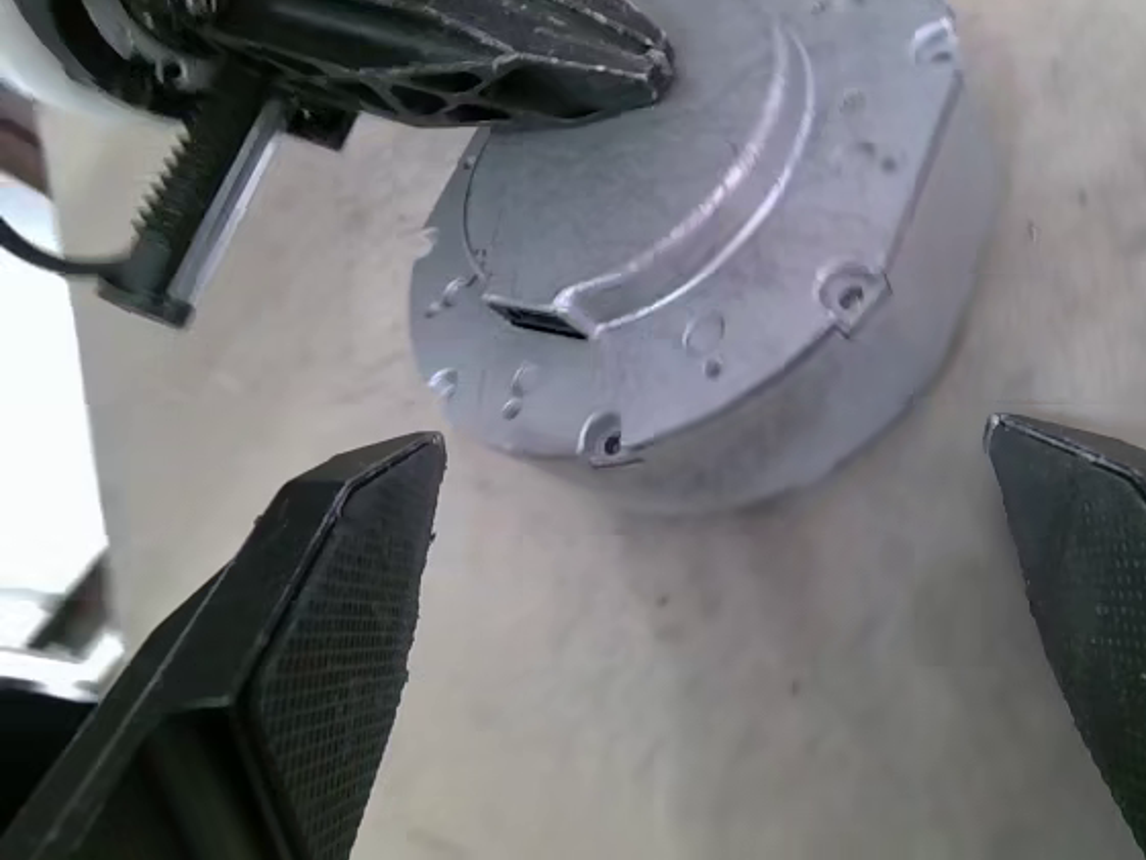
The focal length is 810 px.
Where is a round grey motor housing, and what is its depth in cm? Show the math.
Pixel: (683, 299)
Endpoints: (510, 453), (951, 12)
Size in pixels = √((951 - 510)² + (453 - 12)²) = 624 px
True size ≈ 7.9 cm
Depth = focal length × true size / size in pixels = 810 × 7.9 / 624 = 10.3 cm
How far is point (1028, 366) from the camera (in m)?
0.108
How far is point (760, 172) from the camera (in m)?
0.100
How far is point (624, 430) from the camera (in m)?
0.097
